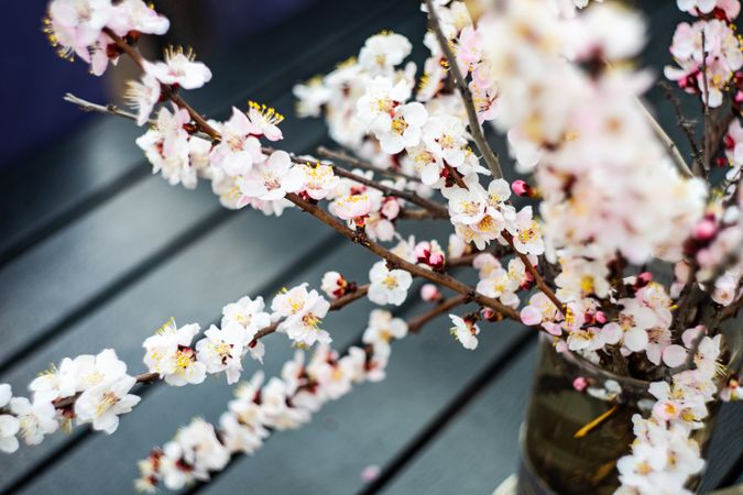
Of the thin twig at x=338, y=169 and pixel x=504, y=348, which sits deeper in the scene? pixel x=504, y=348
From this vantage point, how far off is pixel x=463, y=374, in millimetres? 784 mm
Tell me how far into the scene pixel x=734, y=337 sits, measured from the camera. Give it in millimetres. 586 mm
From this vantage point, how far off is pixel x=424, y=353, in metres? 0.803 m
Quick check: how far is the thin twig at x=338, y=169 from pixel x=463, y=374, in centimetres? 25.8 cm
